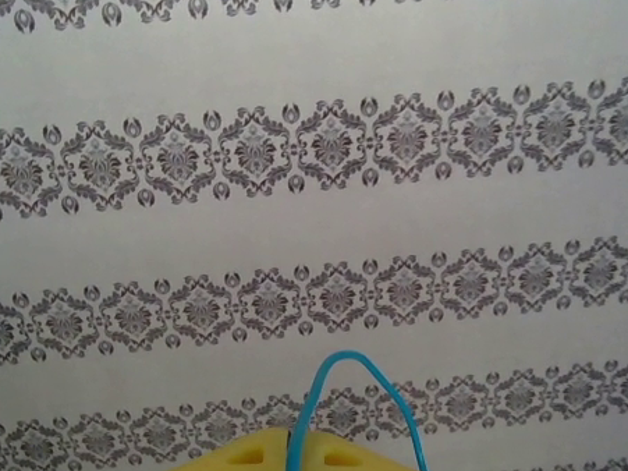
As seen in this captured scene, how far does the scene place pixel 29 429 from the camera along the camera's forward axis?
0.501 metres

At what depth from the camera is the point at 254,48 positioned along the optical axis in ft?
1.306

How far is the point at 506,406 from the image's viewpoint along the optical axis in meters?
0.550

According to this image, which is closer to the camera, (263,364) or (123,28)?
(123,28)

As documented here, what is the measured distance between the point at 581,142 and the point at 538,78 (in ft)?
0.221

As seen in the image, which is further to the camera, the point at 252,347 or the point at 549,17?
the point at 252,347

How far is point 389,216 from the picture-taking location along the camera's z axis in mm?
459

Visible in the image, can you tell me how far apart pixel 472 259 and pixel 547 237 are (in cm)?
6.7

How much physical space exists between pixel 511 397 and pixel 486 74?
31.6 cm

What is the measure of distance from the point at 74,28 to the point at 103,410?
0.334m

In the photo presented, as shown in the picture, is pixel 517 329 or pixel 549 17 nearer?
pixel 549 17

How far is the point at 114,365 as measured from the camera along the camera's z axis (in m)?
0.484

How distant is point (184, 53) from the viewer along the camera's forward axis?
1.293 ft

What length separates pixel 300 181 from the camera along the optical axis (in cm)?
44.0

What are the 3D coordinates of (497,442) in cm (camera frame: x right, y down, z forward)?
(19.1, 21.5, 56.7)

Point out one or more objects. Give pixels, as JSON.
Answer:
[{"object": "blue cable", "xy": [343, 356]}]

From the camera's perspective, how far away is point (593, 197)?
1.551ft

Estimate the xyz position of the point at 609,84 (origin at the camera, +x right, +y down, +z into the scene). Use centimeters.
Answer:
(22.9, -11.7, 43.8)
